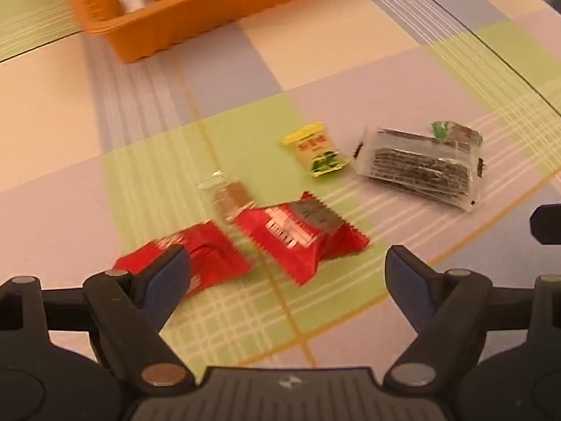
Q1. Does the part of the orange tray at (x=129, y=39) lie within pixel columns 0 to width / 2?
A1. Yes

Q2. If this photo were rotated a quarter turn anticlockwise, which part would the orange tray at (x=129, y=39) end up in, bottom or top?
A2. Bottom

